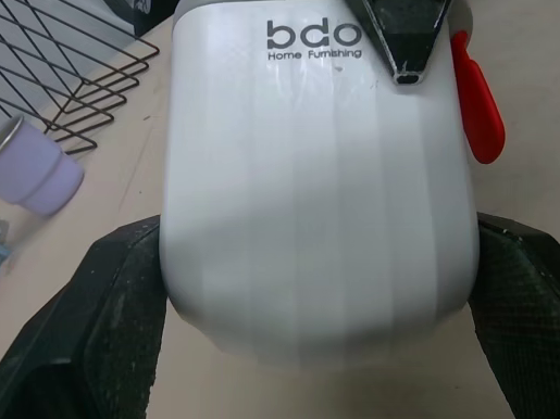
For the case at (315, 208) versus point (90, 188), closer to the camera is the case at (315, 208).
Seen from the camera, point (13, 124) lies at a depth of 15.7 inches.
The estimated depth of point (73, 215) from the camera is 14.7 inches.
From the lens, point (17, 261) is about 15.4 inches away.
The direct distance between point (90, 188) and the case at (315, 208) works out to 14.1 inches.
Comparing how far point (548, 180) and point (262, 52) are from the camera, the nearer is point (262, 52).
